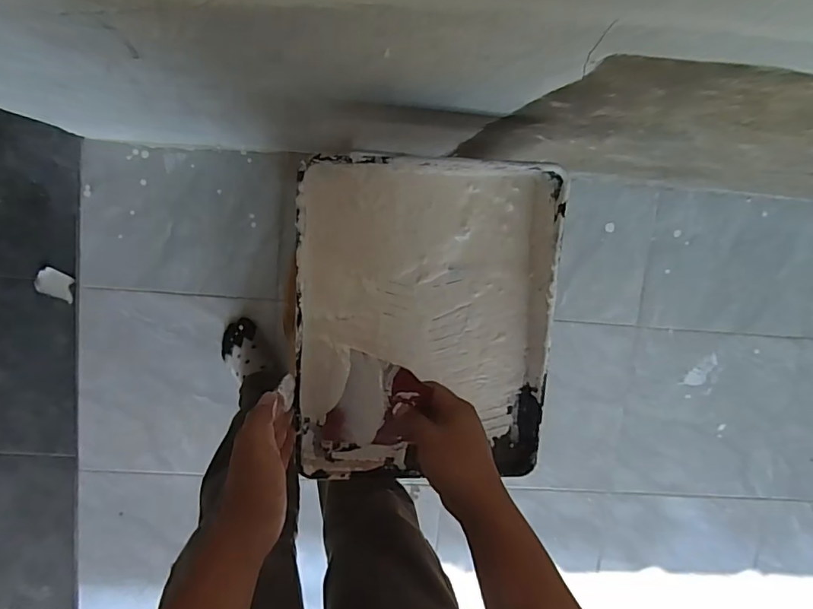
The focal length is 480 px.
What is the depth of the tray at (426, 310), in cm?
52.7
